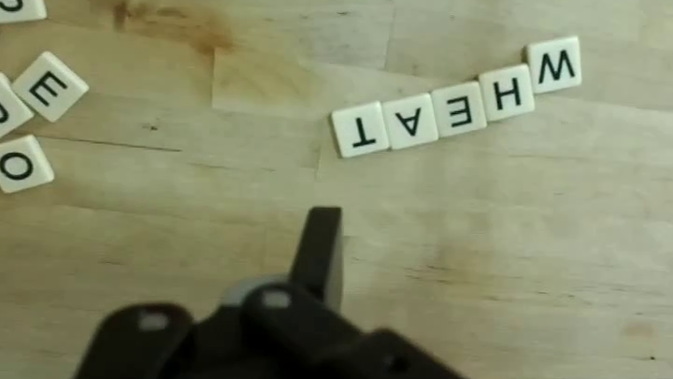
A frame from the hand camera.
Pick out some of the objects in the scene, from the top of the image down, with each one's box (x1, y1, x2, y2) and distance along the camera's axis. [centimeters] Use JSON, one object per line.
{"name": "white letter tile", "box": [13, 51, 89, 122], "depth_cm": 23.6}
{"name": "white letter tile", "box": [479, 64, 536, 122], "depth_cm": 25.2}
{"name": "white letter tile", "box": [431, 82, 488, 138], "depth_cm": 25.3}
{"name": "white letter tile", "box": [381, 94, 439, 151], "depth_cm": 25.3}
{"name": "white letter tile", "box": [331, 102, 390, 158], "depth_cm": 25.3}

